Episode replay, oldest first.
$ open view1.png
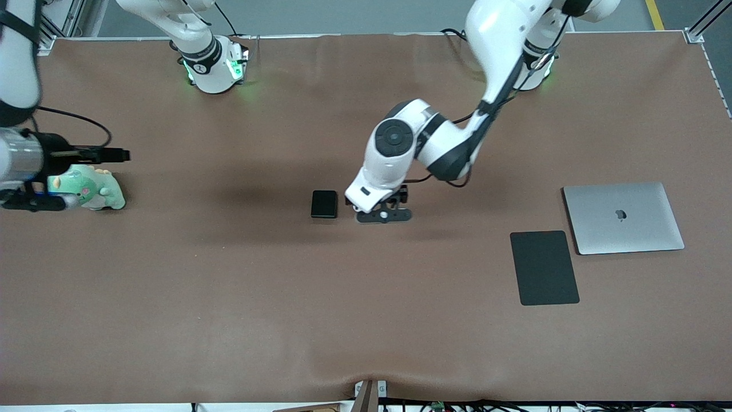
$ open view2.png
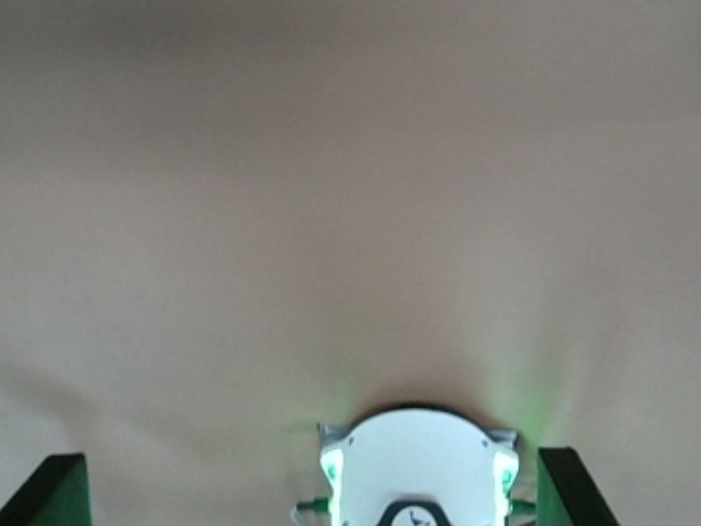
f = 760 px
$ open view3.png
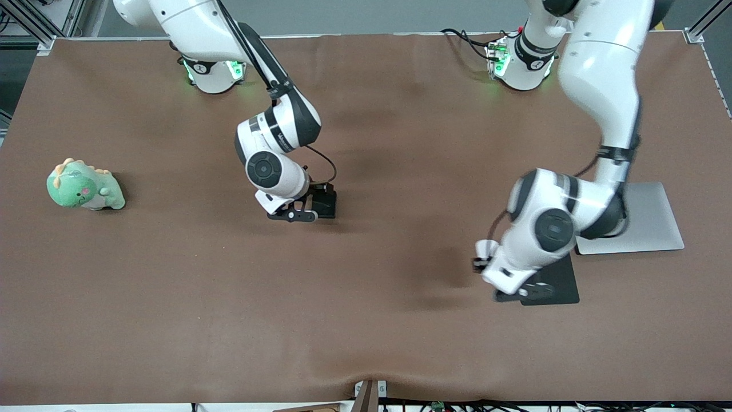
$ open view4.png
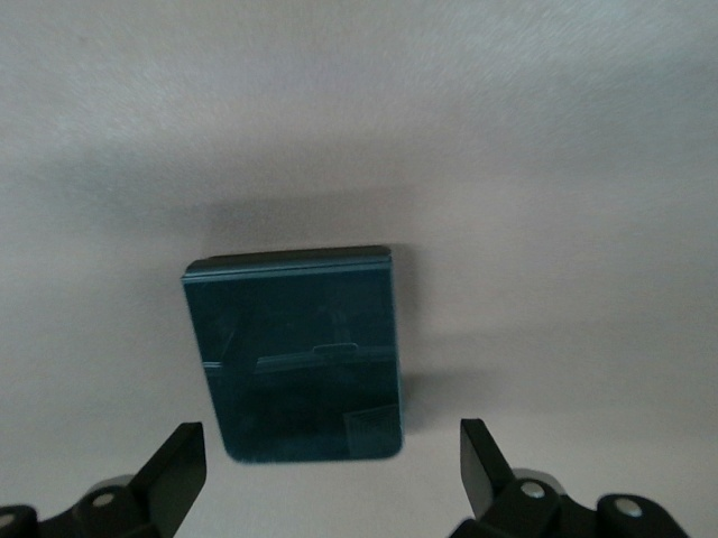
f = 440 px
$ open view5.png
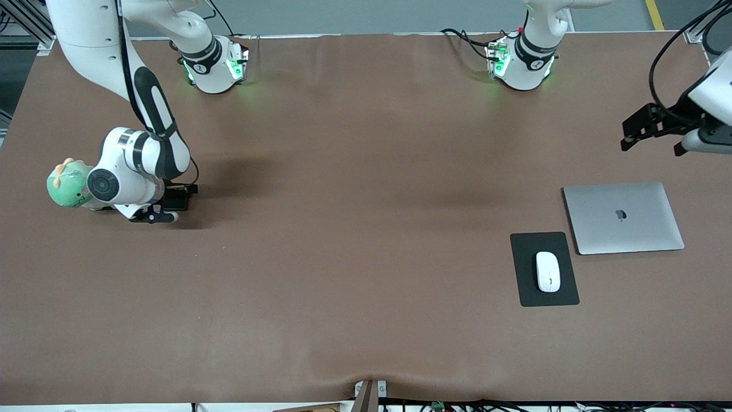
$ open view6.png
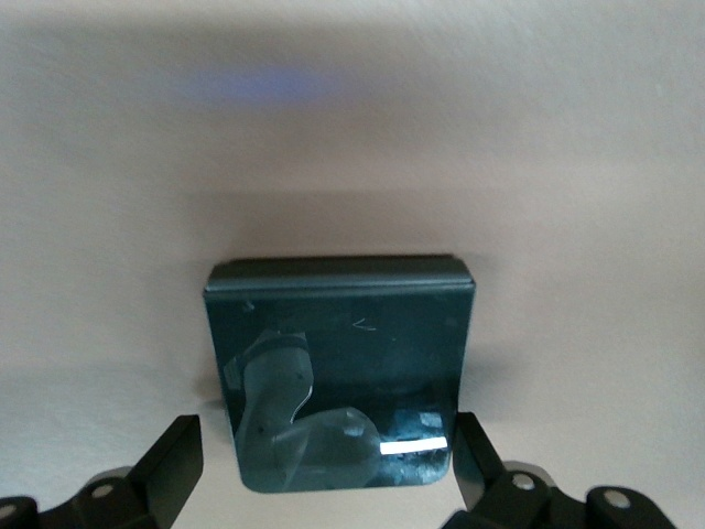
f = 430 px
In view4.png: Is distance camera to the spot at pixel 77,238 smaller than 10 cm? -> no
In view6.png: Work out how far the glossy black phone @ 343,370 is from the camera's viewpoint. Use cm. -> 12.5
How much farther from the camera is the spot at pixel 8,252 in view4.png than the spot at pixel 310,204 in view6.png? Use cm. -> 4.7
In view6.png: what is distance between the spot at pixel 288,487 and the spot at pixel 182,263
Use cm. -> 8.2
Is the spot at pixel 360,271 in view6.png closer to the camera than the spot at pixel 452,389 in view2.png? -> yes
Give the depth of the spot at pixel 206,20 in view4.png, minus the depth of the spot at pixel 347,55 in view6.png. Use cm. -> 3.4
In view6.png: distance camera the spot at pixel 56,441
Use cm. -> 15.1
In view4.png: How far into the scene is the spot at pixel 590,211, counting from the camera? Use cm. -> 14.7
